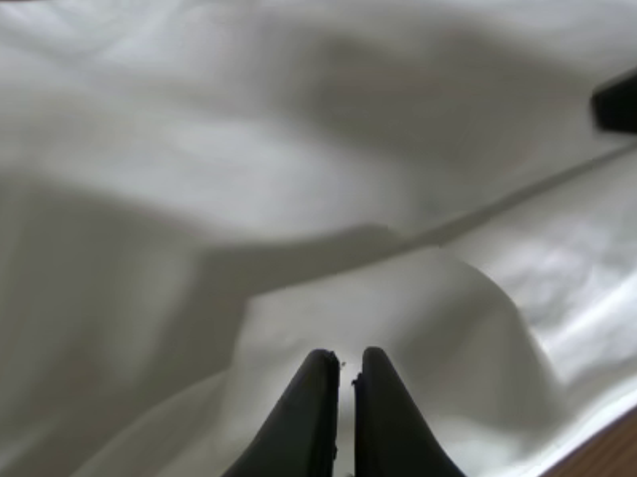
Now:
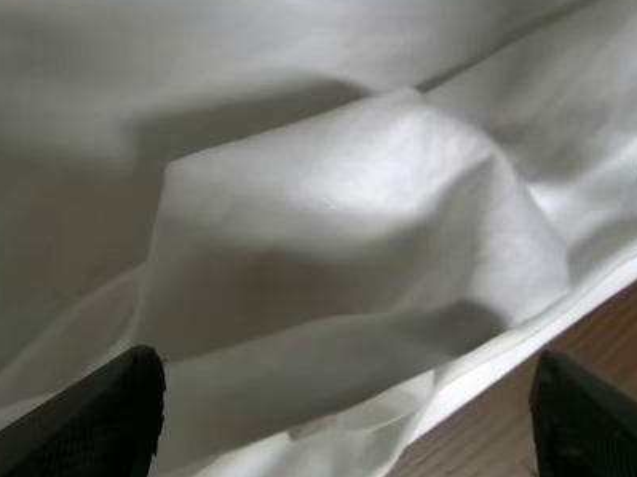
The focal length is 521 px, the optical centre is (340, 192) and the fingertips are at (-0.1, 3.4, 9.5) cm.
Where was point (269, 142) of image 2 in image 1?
[335, 284]
